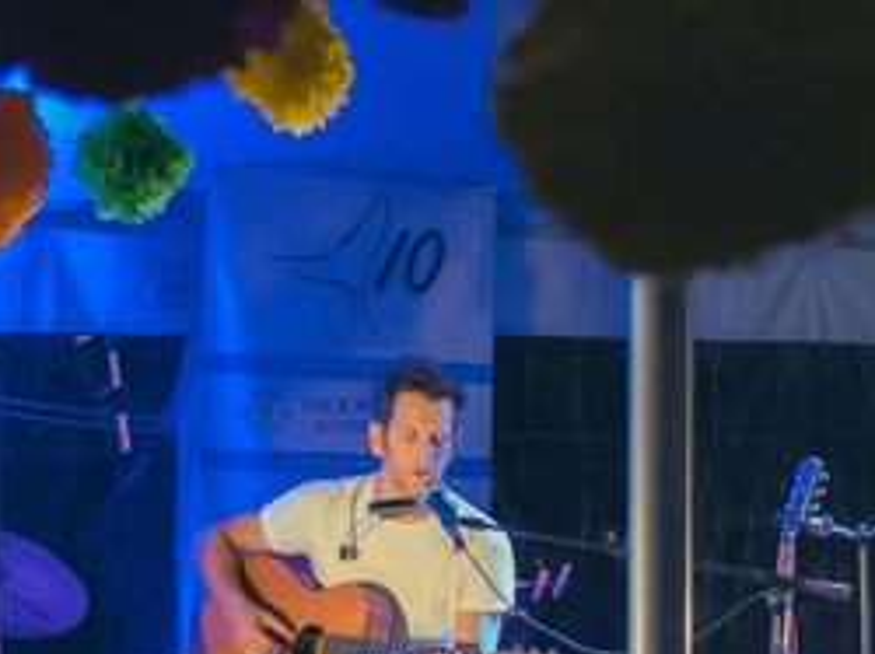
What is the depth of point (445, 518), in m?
14.62
